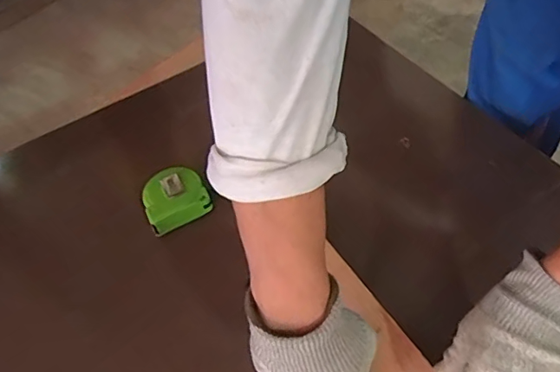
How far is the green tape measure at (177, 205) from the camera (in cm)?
62.7
